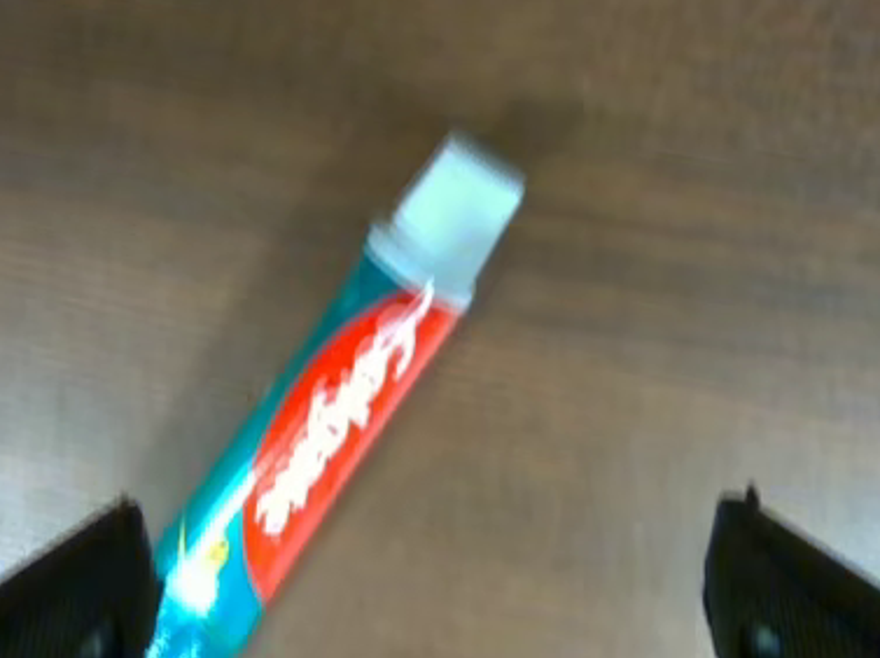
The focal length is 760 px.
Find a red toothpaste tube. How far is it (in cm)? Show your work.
Location: (234, 540)
Opposite edges: (270, 390), (366, 453)
Span in pixels = √((366 − 270)² + (453 − 390)²) = 115 px
Physical span ≈ 2.1 cm
Depth = focal length × physical span / span in pixels = 760 × 2.1 / 115 = 13.9 cm
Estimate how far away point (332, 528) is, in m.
0.16
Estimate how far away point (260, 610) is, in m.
0.15
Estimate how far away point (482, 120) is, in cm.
14.5
